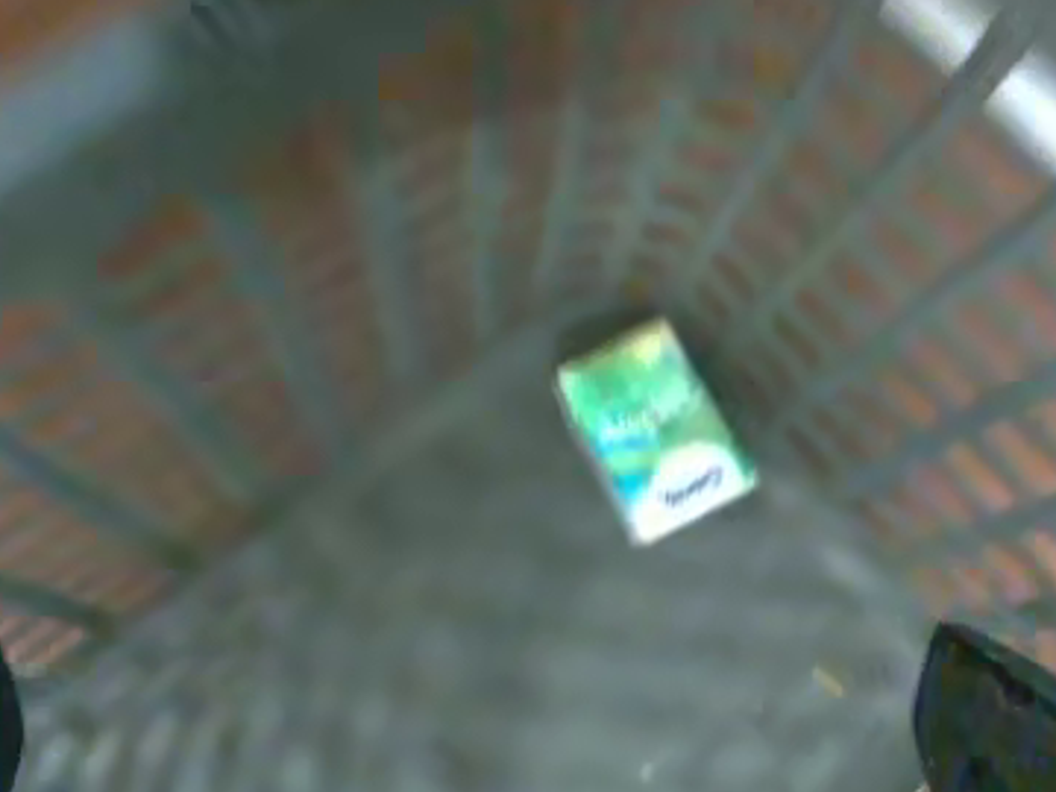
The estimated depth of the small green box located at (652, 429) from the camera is 14 inches.
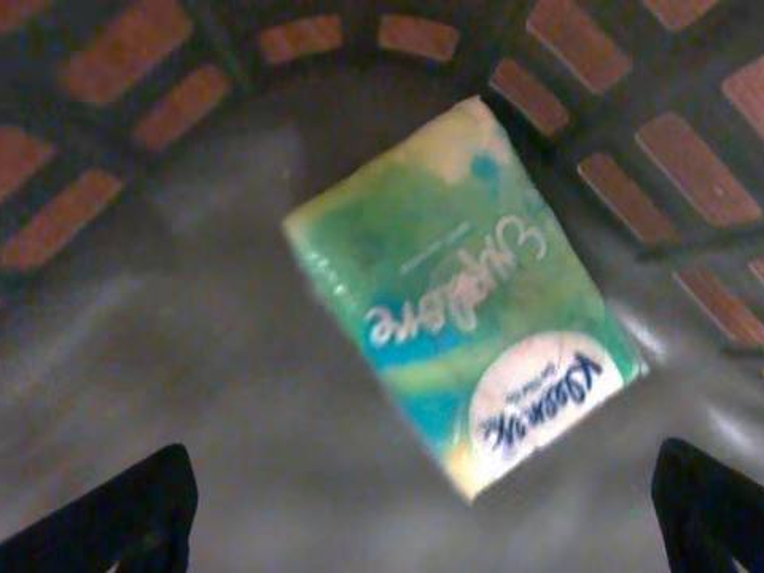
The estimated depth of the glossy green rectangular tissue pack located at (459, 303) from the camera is 4 inches.
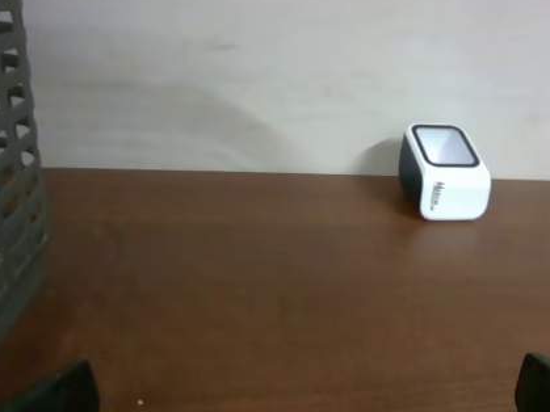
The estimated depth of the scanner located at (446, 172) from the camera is 20 inches.
